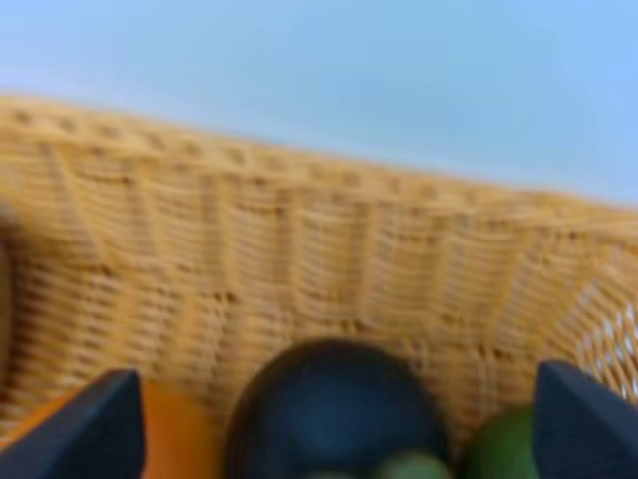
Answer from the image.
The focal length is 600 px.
Query: After going 1 in forward, am I still short of the mangosteen at [333, 399]?
Result: yes
Query: Before grasping the mangosteen at [333, 399], what lateral and vertical alignment move is needed?
Result: left by 0.0 in and down by 1.2 in
